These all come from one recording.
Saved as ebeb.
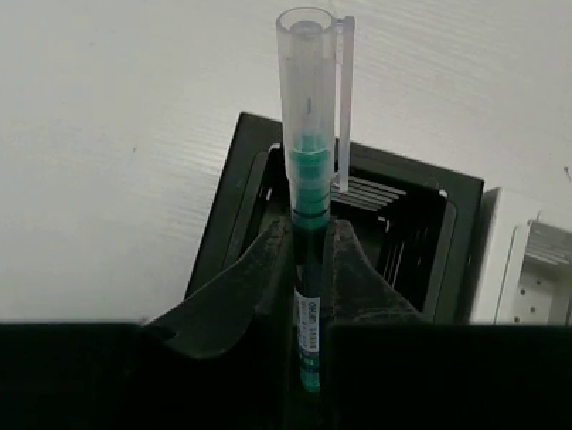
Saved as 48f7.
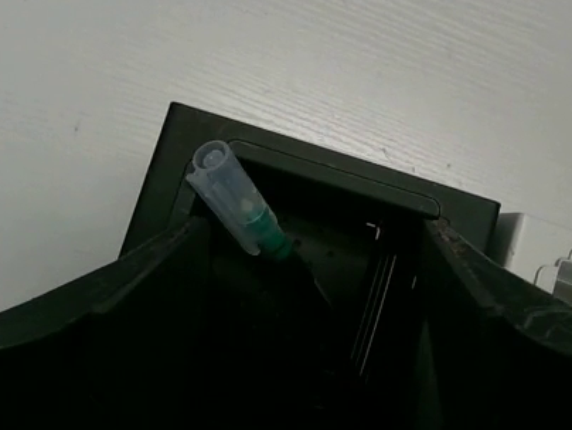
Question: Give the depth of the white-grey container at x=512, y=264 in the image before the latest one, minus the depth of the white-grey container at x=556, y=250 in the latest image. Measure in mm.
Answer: 56 millimetres

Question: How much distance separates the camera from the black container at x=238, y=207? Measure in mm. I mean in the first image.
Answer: 225 millimetres

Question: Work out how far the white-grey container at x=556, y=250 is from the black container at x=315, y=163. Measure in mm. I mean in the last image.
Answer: 81 millimetres

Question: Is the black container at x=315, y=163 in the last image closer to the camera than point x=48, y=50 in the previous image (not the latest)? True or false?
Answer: true

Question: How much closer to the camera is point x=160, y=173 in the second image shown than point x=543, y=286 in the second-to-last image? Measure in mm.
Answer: 166 millimetres

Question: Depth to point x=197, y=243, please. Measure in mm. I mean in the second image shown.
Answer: 145 millimetres

